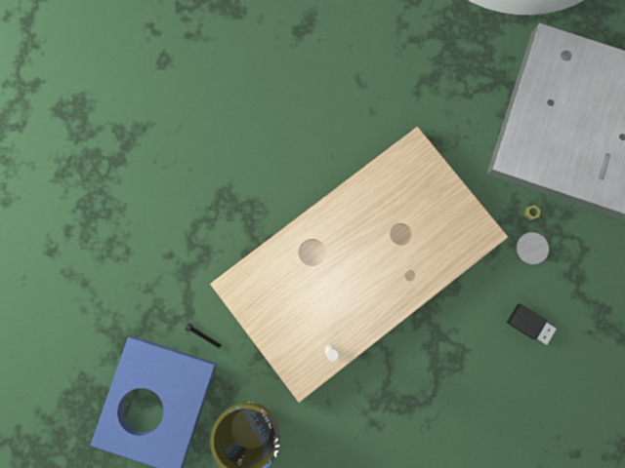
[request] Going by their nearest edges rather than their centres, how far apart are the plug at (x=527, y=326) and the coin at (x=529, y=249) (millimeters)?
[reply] 32
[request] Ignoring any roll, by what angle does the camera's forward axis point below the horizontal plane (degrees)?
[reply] 83
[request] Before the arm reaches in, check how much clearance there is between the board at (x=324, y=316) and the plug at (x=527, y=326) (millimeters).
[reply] 45
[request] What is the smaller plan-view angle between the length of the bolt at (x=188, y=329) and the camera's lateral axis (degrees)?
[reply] 31
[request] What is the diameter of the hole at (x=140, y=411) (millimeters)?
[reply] 34
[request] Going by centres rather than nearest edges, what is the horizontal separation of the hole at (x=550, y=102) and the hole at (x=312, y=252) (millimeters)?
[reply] 217
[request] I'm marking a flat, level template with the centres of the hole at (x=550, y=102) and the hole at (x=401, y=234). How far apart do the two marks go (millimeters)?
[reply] 155
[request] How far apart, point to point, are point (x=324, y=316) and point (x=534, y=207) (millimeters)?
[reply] 182
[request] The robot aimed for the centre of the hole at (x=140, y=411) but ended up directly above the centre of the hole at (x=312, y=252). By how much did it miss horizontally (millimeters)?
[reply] 169
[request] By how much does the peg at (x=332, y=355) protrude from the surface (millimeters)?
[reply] 45
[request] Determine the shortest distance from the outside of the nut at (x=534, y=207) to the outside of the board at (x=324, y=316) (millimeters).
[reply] 26
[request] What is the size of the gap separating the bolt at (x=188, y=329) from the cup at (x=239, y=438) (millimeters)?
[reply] 43
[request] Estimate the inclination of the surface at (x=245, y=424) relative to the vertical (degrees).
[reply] 90
